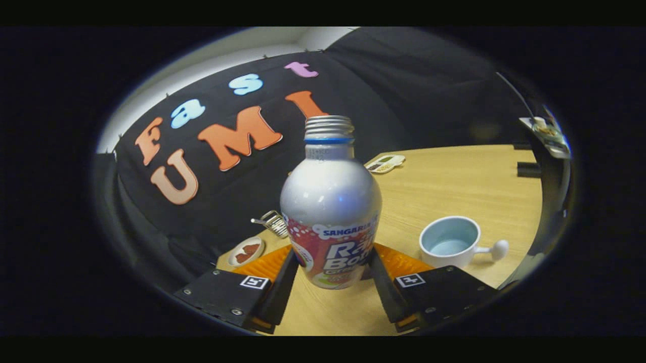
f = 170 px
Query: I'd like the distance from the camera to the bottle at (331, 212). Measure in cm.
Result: 8.3 cm
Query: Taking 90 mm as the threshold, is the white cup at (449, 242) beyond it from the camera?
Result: yes
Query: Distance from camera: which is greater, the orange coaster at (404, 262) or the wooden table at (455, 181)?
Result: the wooden table
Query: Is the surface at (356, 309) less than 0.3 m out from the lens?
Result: yes
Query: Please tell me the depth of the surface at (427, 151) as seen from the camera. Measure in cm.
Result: 50.2 cm
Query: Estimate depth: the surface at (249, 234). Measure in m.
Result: 0.719 m
